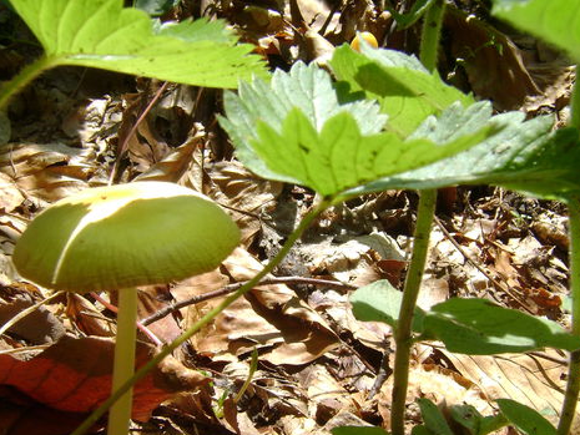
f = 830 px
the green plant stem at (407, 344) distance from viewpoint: 7.5 inches
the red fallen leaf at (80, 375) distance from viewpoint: 8.5 inches
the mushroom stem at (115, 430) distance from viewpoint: 7.8 inches
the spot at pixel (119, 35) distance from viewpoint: 5.9 inches
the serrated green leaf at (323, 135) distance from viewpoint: 5.6 inches
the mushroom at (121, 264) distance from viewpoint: 6.7 inches
